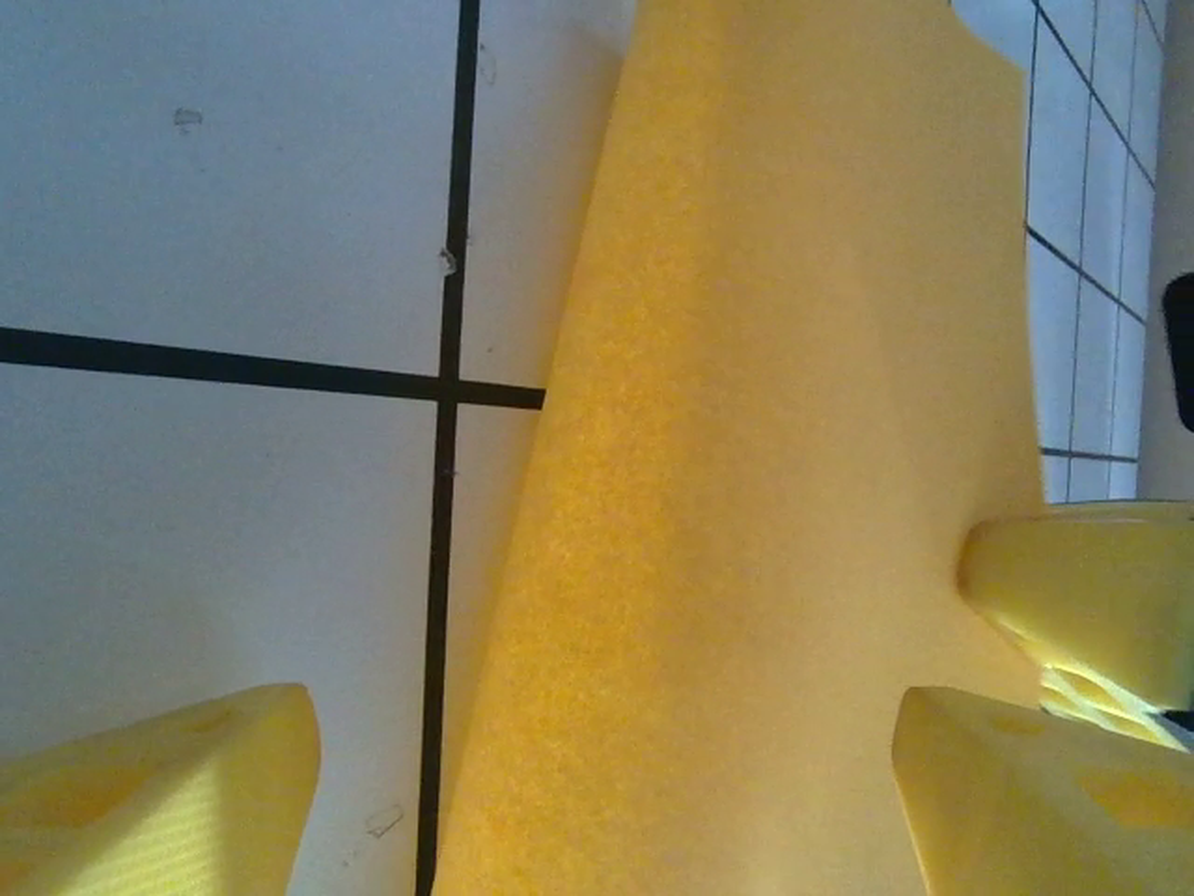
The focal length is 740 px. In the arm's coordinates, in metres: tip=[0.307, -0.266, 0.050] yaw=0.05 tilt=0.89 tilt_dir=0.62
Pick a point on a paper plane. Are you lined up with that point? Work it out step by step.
Paper plane: pixel (747, 469)
Where the gripper would land, going straight down: (425, 654)
Offset right in the image: about 0.045 m
Offset up in the image: about 0.031 m
Image right, in the arm's axes = (cos(yaw), sin(yaw)) = (cos(0.05), sin(0.05)) = (0.999, 0.050)
Image up, in the arm's axes = (-sin(yaw), cos(yaw)) = (-0.050, 0.999)
Move = offset right * image right + offset up * image up = 0.045 * (0.999, 0.050) + 0.031 * (-0.050, 0.999) = (0.043, 0.033) m
New position = tip + move = (0.307, -0.266) + (0.043, 0.033) = (0.350, -0.233) m
Length of the move = sqrt(0.043^2 + 0.033^2) = 0.054 m
Lined up (within 0.02 m)? 0.054 >= 0.02, so no
